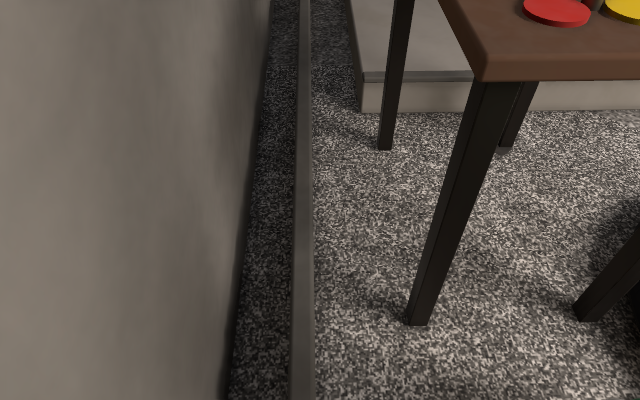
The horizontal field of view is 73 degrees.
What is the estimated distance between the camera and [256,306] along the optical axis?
116.9 centimetres

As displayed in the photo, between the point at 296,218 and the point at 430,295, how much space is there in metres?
0.367

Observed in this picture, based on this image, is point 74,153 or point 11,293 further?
point 74,153

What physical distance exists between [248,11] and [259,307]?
965 mm

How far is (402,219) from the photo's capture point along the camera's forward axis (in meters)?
1.378

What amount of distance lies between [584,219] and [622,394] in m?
0.554

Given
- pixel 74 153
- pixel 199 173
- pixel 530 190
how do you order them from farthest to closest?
pixel 530 190, pixel 199 173, pixel 74 153

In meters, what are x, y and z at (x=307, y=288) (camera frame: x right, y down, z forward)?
(-0.027, 0.189, 0.921)

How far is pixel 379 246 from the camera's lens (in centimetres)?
130.5

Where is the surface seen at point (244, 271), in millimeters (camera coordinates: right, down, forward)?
(-218, 207, 1245)

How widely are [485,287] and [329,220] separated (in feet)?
1.635

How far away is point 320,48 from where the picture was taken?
2.127 metres

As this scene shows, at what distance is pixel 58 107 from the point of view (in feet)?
1.163

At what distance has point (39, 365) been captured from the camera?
0.325 meters

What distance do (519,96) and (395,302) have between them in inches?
32.33

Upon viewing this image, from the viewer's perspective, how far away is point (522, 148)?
1.613 m

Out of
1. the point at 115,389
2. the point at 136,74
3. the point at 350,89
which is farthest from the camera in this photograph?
the point at 350,89

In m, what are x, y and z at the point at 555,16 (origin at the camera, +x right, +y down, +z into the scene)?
(0.326, -0.254, 0.597)

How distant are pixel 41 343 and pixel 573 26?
709 mm

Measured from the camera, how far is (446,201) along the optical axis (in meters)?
0.786

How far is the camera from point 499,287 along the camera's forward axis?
1.208 m

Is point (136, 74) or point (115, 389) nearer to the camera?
point (115, 389)

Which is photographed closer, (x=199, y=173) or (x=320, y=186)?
(x=199, y=173)
